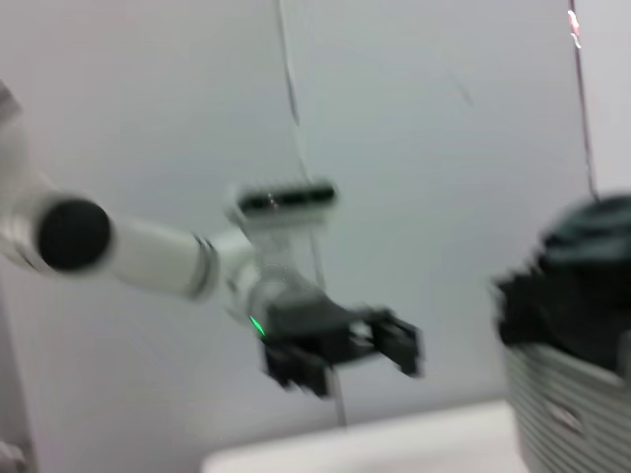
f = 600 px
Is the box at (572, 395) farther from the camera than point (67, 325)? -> No.
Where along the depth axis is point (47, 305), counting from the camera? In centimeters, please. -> 75.0 centimeters from the camera.
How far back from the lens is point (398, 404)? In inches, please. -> 31.5 inches from the camera.
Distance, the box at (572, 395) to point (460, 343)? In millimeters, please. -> Somewhere around 324 millimeters.
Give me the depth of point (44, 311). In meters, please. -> Depth: 0.750 meters.
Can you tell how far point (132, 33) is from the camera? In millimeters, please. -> 740 millimeters from the camera.
